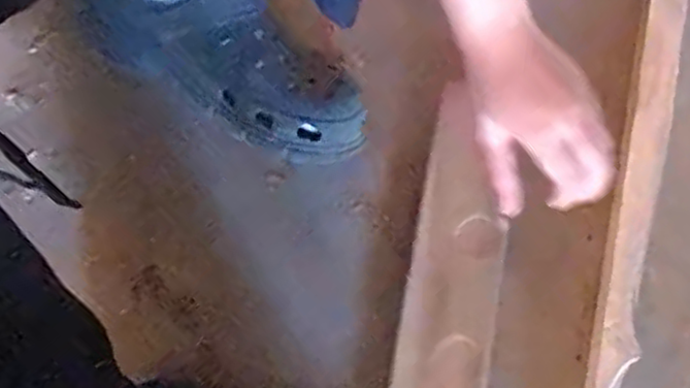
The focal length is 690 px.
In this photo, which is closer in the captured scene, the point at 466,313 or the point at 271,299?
the point at 466,313

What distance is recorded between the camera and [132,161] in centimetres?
55.5

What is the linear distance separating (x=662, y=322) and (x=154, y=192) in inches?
15.72

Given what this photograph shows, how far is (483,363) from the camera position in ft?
1.582

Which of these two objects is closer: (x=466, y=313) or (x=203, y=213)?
(x=466, y=313)

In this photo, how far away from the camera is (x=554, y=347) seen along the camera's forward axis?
512mm

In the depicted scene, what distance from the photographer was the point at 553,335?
0.515 m

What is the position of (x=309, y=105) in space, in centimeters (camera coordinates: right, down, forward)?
(-2.3, -6.3, 52.7)

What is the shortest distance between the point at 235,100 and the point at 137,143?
85 mm

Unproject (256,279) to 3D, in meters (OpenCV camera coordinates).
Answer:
(-0.067, 0.067, 0.552)

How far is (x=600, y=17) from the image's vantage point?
0.633 metres

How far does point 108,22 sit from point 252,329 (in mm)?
241

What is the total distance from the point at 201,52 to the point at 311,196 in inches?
5.35

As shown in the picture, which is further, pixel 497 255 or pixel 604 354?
pixel 497 255

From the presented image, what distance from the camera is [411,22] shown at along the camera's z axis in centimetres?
59.3

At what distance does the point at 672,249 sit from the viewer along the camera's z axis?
513mm

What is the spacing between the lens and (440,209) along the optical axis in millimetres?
541

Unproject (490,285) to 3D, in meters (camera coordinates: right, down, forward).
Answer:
(0.109, 0.068, 0.506)

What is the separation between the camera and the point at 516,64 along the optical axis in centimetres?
45.0

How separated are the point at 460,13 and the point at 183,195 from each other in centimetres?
25.3

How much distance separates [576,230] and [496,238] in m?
0.066
